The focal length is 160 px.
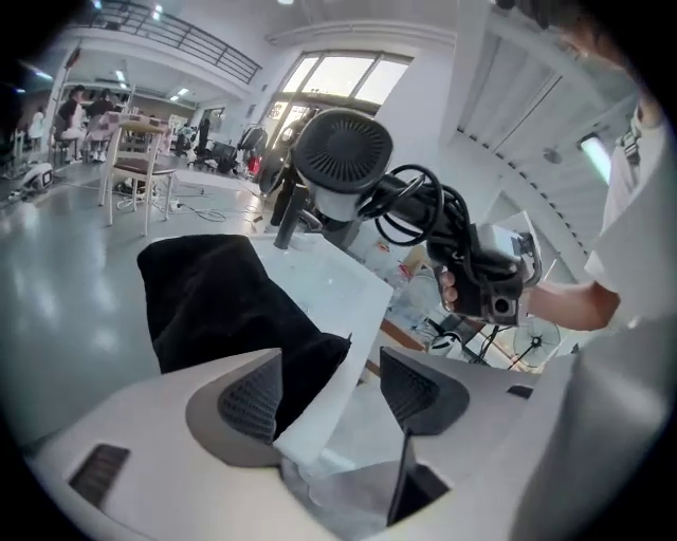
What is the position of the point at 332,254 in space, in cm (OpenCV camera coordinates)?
(-1.7, -6.3, 63.6)

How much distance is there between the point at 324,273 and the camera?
0.490m

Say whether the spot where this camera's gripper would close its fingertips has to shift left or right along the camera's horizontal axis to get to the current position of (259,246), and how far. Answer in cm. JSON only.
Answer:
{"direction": "left", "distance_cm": 20.8}

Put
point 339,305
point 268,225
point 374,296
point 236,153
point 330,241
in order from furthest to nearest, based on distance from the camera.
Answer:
1. point 236,153
2. point 330,241
3. point 268,225
4. point 374,296
5. point 339,305

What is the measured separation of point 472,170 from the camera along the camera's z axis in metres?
1.788

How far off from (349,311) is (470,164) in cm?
303.2

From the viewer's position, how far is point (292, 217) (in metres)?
0.396

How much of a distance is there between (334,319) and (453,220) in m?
0.277

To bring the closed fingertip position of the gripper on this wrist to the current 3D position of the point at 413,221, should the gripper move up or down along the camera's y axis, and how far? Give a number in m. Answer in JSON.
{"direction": "up", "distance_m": 0.099}

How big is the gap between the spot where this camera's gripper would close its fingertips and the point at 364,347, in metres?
0.213

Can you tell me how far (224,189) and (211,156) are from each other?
2.535 meters

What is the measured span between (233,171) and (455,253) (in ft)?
17.239

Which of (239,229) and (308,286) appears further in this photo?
(239,229)

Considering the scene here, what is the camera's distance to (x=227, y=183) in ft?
8.487

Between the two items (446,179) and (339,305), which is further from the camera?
(446,179)

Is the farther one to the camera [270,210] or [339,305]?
[270,210]

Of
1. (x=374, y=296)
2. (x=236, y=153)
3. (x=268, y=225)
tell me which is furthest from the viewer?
(x=236, y=153)

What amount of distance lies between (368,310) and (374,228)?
7.713 feet

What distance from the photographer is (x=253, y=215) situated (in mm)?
1913

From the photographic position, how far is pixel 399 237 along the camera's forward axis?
249.1 centimetres

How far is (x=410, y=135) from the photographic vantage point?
2038 mm

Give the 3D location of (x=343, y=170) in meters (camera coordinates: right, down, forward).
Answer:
(0.005, -0.070, 0.101)

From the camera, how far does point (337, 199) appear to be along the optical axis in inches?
4.55

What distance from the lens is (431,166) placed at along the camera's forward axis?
6.713 ft

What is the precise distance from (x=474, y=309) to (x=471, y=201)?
2842 millimetres

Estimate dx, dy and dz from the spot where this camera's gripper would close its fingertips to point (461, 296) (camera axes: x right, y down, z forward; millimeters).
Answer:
(139, -22, 48)

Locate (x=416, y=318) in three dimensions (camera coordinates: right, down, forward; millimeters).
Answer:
(1055, 652, 1942)
